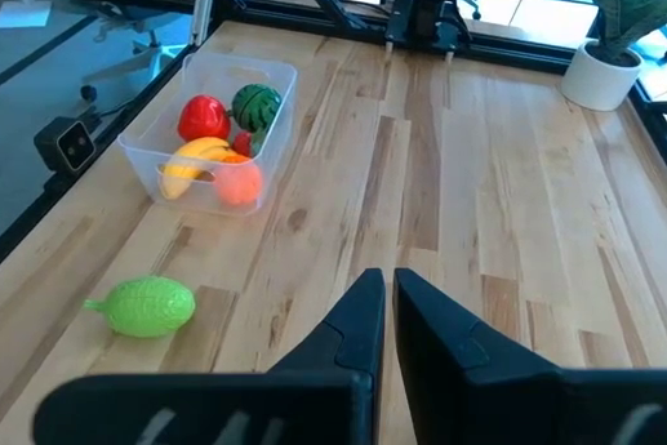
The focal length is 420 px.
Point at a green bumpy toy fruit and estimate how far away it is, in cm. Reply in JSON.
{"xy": [147, 307], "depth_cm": 32.4}
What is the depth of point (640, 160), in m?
0.60
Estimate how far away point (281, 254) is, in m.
0.43
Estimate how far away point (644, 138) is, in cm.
64.0
